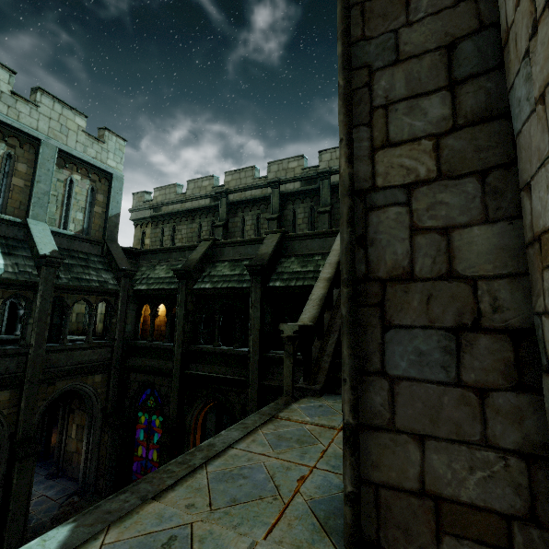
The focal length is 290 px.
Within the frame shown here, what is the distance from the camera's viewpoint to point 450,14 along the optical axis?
207 centimetres

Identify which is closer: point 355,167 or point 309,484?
point 355,167

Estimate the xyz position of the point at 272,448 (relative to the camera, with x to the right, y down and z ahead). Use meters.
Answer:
(-0.02, 1.90, 3.27)

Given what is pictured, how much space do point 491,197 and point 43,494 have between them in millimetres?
17818

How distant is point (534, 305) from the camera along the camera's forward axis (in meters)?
1.64

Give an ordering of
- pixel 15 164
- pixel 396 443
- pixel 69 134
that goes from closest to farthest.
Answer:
pixel 396 443
pixel 15 164
pixel 69 134

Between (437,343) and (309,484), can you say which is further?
(309,484)

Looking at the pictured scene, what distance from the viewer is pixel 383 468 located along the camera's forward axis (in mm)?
1884

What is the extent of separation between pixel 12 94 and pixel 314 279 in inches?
525

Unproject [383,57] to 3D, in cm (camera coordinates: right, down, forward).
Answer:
(85, -168, 224)

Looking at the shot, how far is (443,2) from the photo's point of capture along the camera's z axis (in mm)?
2100

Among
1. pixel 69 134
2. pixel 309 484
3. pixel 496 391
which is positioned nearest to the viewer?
pixel 496 391

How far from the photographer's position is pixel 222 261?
13365mm

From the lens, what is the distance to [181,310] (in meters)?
12.1

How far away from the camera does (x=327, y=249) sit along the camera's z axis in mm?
11486

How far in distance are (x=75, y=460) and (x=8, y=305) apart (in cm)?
1013

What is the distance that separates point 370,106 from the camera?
223 centimetres

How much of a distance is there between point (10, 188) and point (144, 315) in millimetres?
10293

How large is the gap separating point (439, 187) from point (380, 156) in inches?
18.7

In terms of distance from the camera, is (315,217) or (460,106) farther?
(315,217)

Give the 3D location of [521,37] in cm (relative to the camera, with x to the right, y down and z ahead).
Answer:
(136, -131, 159)

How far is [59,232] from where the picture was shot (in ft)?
40.7

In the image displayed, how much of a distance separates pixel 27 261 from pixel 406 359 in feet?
43.5
